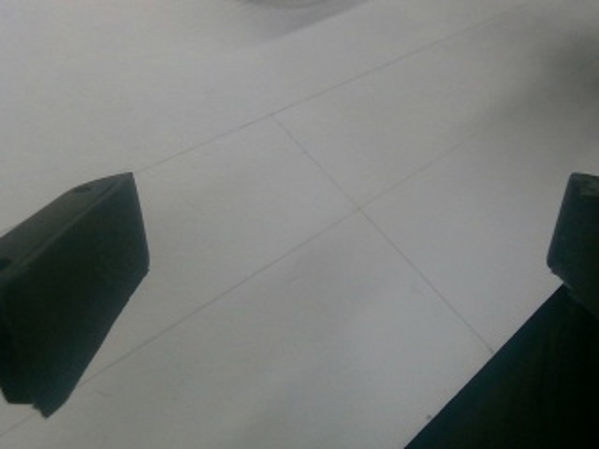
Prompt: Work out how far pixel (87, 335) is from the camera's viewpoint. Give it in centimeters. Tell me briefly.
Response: The depth is 7.1 centimetres.

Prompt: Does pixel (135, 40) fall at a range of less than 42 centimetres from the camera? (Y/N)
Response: Y

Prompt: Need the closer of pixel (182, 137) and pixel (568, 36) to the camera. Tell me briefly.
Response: Pixel (182, 137) is in front.

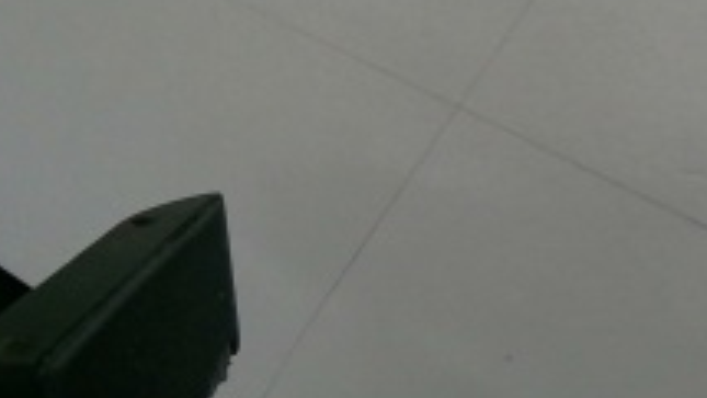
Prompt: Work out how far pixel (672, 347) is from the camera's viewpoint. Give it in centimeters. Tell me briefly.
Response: The depth is 17.0 centimetres.

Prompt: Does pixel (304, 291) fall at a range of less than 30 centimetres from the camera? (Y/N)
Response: Y

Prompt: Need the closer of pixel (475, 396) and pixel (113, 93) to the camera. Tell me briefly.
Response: Pixel (475, 396) is in front.

